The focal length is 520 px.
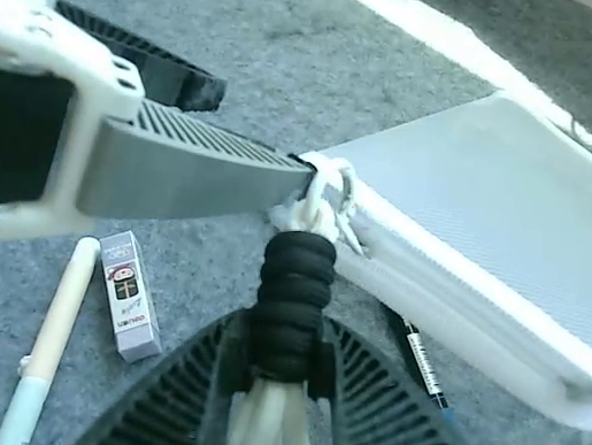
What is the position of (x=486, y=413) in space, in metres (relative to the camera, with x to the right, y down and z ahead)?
(0.083, 0.083, 0.223)

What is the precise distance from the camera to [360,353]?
0.358 ft

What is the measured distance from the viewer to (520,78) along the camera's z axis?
0.37 metres

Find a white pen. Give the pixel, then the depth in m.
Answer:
(45, 366), 0.220 m

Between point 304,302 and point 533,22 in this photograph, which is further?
point 533,22

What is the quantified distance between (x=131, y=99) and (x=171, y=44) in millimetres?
293

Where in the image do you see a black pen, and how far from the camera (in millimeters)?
(422, 362), 231 millimeters

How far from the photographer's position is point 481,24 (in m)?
0.41

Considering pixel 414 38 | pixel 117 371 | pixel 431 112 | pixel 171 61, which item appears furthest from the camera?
pixel 414 38

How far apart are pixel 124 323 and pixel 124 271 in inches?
1.03

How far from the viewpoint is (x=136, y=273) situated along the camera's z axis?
0.788ft

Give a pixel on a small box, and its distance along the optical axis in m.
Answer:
[127, 297], 0.233 m

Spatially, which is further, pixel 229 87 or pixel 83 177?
pixel 229 87

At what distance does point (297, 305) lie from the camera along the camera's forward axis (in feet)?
0.39

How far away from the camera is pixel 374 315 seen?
9.78 inches

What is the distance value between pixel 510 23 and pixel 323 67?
0.549ft

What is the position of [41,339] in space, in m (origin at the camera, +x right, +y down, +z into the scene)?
(-0.109, 0.050, 0.225)

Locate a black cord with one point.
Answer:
(297, 278)

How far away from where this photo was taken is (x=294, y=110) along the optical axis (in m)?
0.34

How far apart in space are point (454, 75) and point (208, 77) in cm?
23.6

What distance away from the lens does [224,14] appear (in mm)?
398
